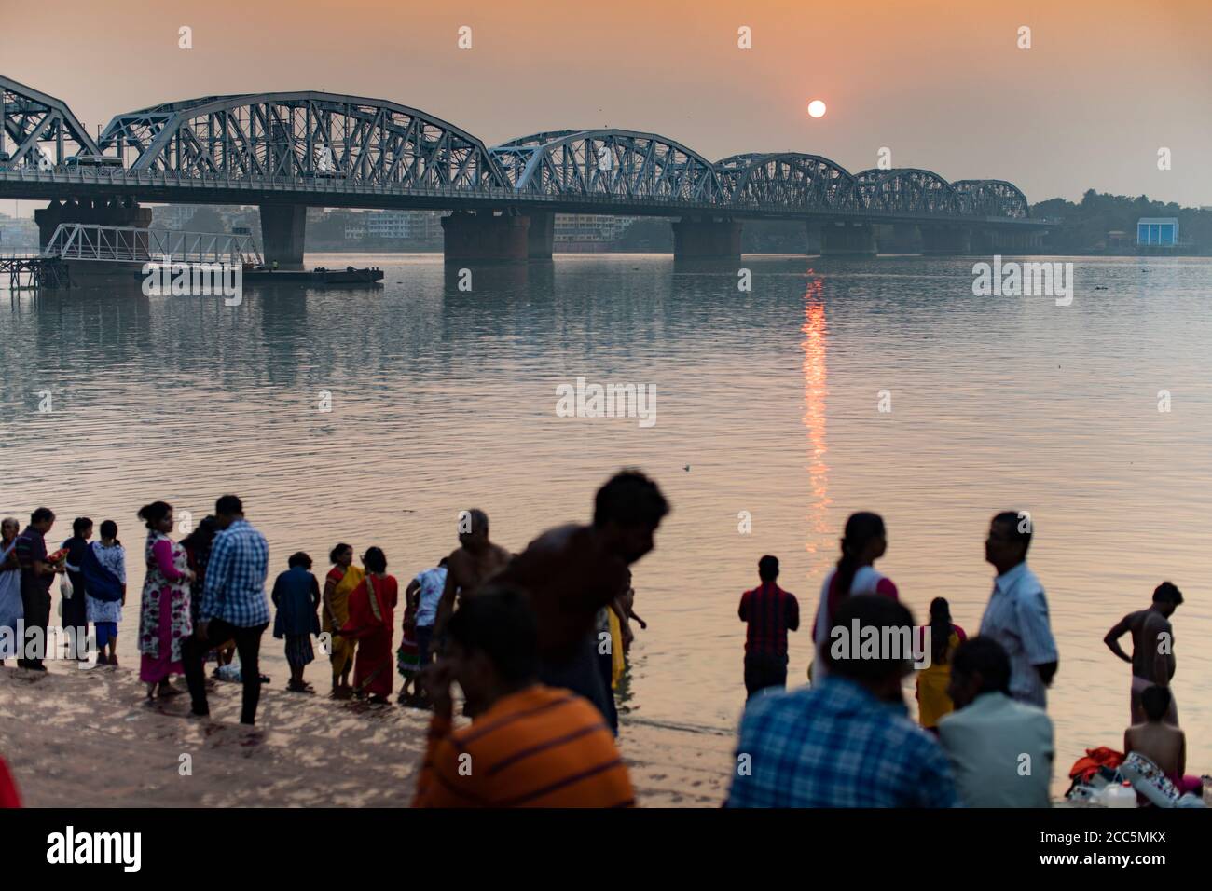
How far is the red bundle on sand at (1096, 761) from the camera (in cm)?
960.2
